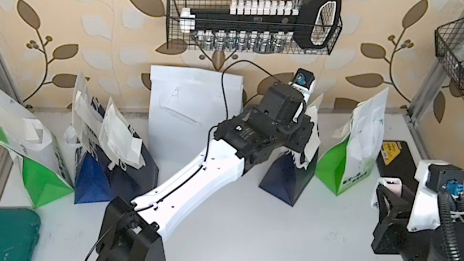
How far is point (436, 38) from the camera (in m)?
0.880
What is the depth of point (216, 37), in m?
0.886
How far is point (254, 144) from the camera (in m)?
0.639
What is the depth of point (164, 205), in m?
0.577
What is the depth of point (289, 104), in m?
0.671
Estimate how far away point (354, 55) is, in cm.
110.2
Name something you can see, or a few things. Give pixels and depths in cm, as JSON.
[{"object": "blue white Cheerful bag", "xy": [93, 182], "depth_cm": 100.8}, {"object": "black socket set holder", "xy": [311, 20], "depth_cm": 84.7}]
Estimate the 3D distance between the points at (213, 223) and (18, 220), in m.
0.452
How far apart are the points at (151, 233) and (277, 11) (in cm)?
53.7
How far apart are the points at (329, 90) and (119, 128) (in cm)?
64.5
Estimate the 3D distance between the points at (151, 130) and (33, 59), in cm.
38.6
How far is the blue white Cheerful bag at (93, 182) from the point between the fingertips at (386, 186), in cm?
65.5
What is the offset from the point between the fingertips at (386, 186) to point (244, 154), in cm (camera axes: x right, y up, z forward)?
-21.2, 4.8, 0.6
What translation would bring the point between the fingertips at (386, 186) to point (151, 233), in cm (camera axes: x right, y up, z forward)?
-34.6, -5.5, -7.6
